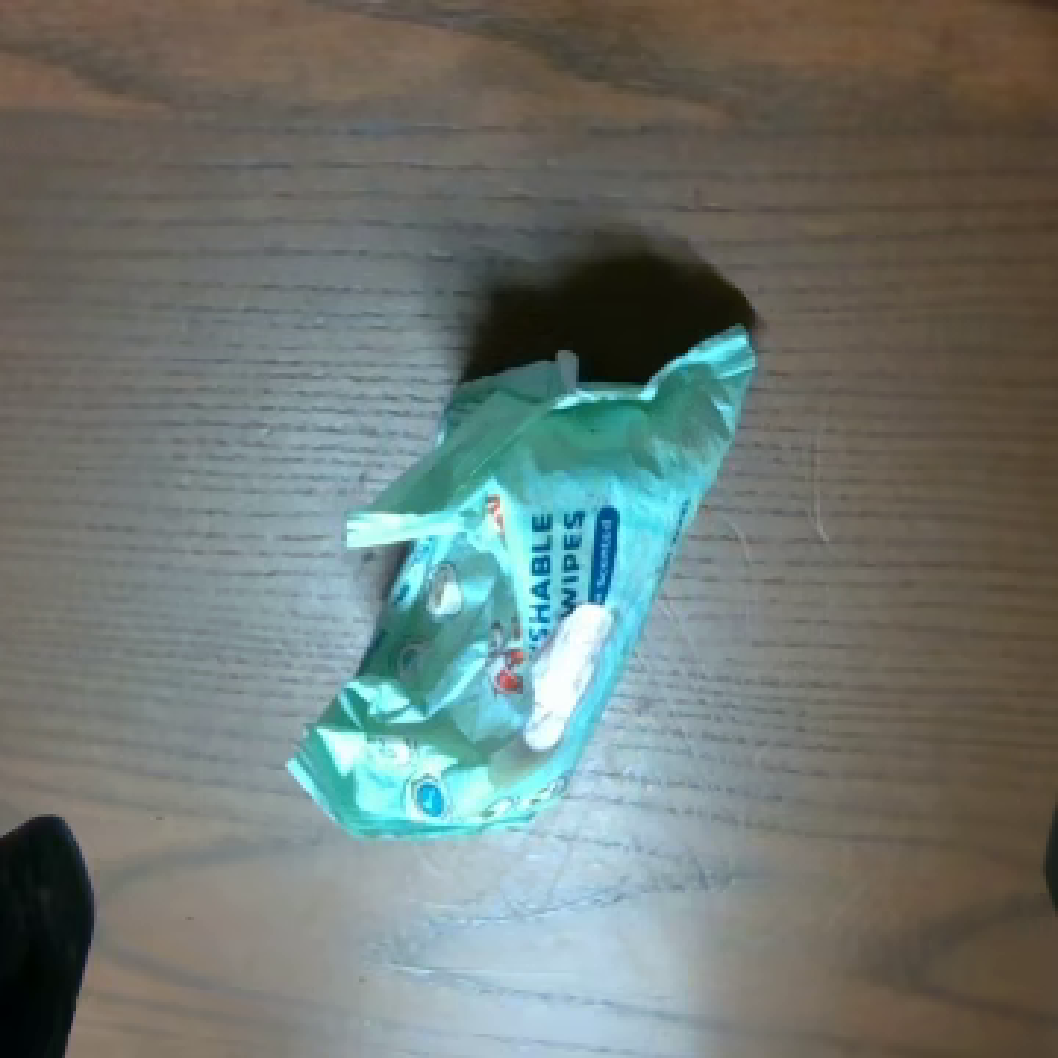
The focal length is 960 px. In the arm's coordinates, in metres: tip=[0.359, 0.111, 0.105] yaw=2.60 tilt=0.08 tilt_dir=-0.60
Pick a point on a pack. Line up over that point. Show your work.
Pack: pixel (521, 603)
Where the gripper would land: (573, 561)
Error right in the picture ≈ -0.008 m
Error up in the picture ≈ -0.007 m
Picture right, in the arm's axes = (cos(yaw), sin(yaw)) = (cos(2.60), sin(2.60)) = (-0.857, 0.516)
Picture up, in the arm's axes = (-sin(yaw), cos(yaw)) = (-0.516, -0.857)
Move = error right × picture right + error up × picture up = -0.008 × (-0.857, 0.516) + (-0.007) × (-0.516, -0.857) = (0.010, 0.002) m
Target = tip + move = (0.359, 0.111) + (0.010, 0.002) = (0.369, 0.113) m
Distance to move = √(0.010² + 0.002²) = 0.010 m
Lined up to begin with (within 0.02 m)? 0.010 < 0.02, so yes
